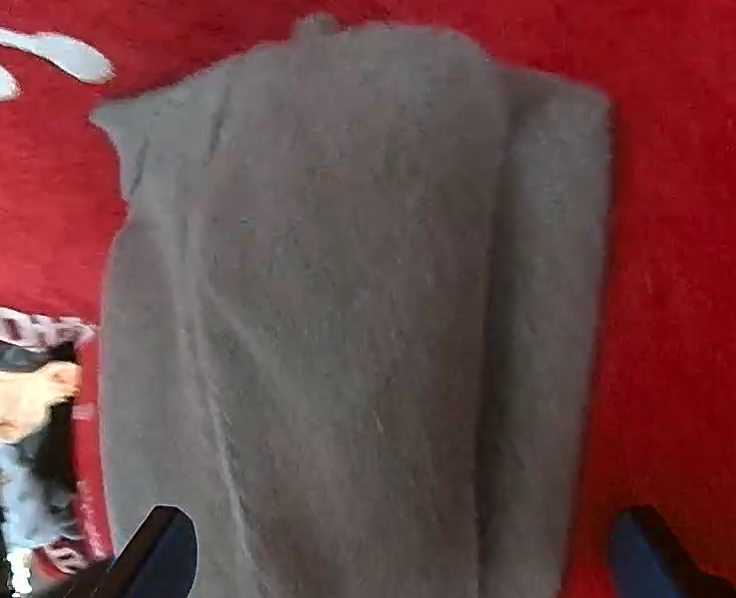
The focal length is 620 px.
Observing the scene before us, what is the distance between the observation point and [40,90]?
22.8 cm

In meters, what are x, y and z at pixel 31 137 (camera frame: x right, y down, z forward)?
(-0.169, -0.084, 0.269)

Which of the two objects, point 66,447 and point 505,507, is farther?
point 66,447

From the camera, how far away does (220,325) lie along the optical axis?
0.408 ft

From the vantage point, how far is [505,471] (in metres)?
0.114

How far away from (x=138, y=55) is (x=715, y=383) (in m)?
0.214

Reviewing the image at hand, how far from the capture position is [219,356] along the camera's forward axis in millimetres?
124

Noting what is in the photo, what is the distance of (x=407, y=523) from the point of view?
111 millimetres

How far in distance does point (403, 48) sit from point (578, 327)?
64 mm

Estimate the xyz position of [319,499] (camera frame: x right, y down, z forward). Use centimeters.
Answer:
(-1.0, 3.8, 11.3)

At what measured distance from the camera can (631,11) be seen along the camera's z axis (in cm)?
10.6

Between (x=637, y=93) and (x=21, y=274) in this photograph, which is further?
(x=21, y=274)

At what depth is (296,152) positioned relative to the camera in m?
0.124

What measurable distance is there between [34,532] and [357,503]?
1.295m

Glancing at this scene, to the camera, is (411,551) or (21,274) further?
(21,274)

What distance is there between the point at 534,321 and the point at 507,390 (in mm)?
14

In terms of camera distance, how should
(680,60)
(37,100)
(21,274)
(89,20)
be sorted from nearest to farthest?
(680,60) → (89,20) → (37,100) → (21,274)

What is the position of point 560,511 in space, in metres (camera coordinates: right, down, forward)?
(0.038, 0.042, 0.112)

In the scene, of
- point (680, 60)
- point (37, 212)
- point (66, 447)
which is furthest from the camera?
point (66, 447)

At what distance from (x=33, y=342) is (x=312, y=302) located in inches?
40.35

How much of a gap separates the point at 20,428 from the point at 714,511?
125.0 centimetres

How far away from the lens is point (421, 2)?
15.3 centimetres

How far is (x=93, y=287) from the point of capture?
57.3cm
